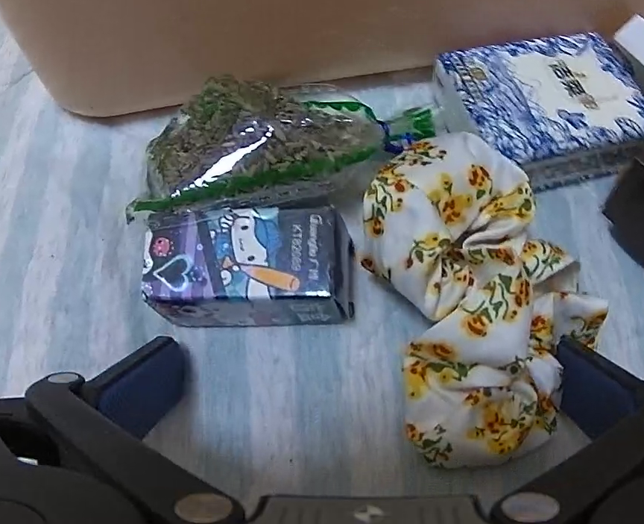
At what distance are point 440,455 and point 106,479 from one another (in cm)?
7.6

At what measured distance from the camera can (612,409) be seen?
99 millimetres

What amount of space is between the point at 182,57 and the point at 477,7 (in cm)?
9.3

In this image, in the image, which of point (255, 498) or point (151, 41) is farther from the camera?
point (151, 41)

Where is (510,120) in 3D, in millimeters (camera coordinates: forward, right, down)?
(148, 53, -40)

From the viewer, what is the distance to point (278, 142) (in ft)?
0.460

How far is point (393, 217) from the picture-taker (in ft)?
0.430

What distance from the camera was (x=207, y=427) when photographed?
0.135 m

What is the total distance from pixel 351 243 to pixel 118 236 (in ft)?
0.233

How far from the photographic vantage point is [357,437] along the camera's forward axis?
0.132 metres

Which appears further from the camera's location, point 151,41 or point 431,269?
point 151,41

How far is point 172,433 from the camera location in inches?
5.30

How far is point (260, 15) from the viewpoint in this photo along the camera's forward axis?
0.487 feet

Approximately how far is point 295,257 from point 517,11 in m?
0.108

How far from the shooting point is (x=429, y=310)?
0.418 feet

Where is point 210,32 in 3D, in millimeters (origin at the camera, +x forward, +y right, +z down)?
(151, -34, -66)

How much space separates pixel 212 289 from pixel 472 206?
0.212 feet

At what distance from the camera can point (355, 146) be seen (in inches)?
5.72

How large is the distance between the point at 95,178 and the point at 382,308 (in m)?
0.102

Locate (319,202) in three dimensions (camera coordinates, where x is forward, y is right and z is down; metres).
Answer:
(0.141, -0.001, -0.015)

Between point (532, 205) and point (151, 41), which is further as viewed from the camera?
point (151, 41)
